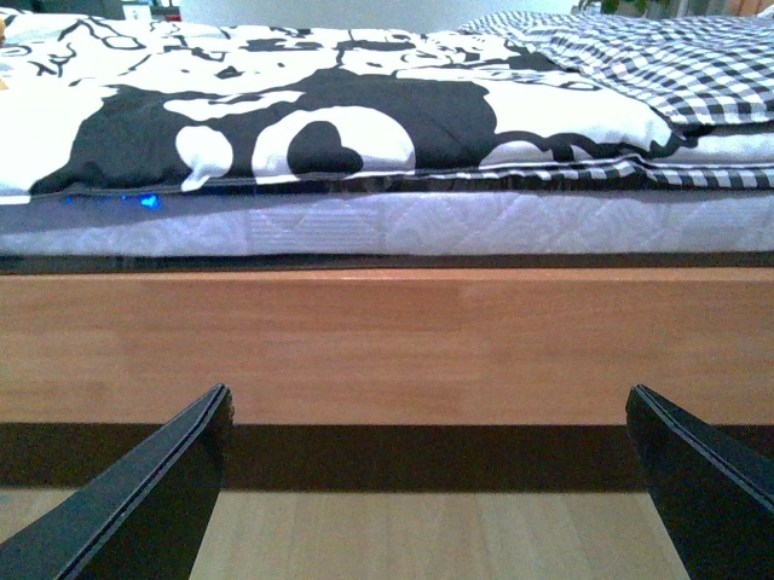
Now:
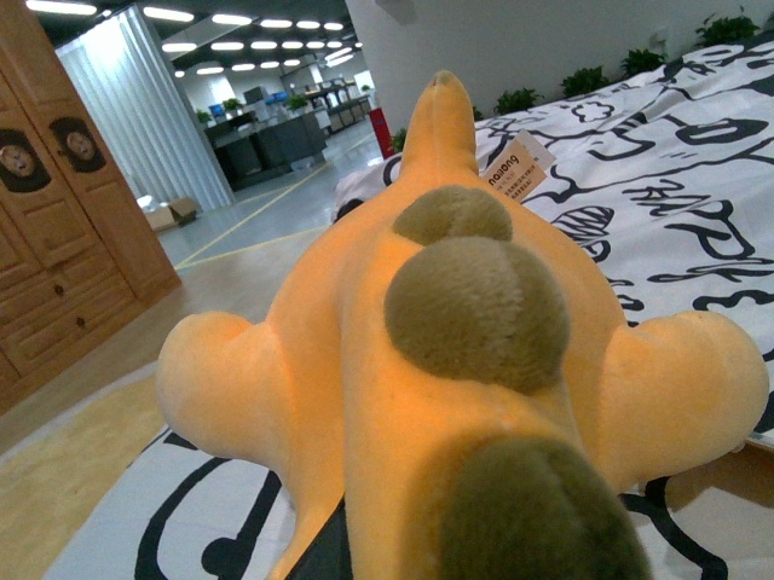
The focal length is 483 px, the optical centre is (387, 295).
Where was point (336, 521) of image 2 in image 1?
on the gripper
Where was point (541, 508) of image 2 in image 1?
on the gripper
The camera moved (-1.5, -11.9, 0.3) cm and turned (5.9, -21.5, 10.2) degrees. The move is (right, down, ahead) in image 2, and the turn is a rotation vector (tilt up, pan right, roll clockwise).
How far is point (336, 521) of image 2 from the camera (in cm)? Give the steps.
In image 1: it moves with the camera, so can't triangulate
Estimated depth ≈ 7.9 cm
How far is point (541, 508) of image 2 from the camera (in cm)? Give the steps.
In image 1: it moves with the camera, so can't triangulate
Estimated depth ≈ 5.9 cm
